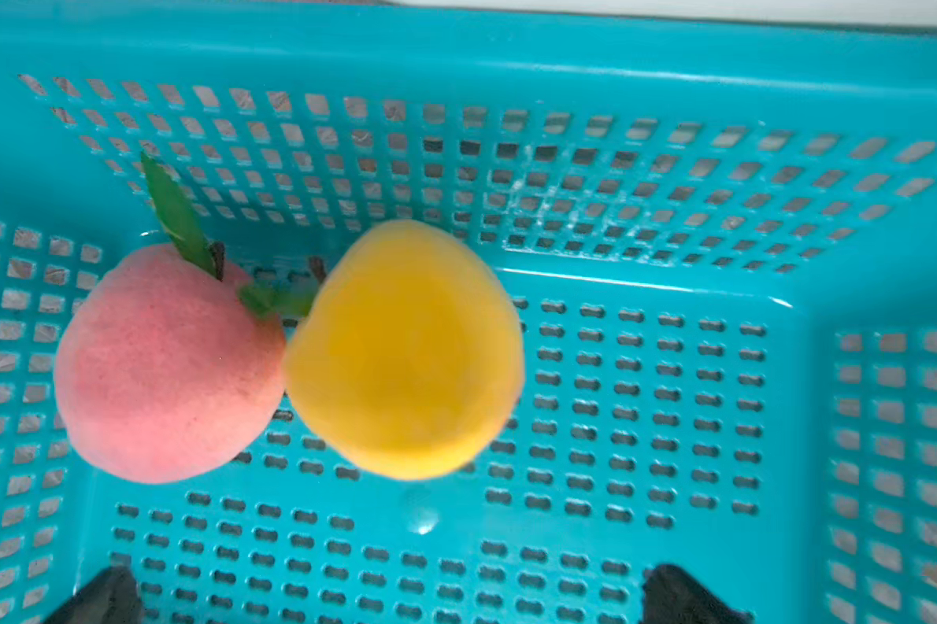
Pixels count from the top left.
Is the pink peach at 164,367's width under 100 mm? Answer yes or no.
yes
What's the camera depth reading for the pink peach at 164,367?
Roughly 155 mm from the viewpoint.
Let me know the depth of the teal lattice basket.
Close to 119 mm.
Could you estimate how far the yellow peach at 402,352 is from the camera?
Roughly 138 mm.
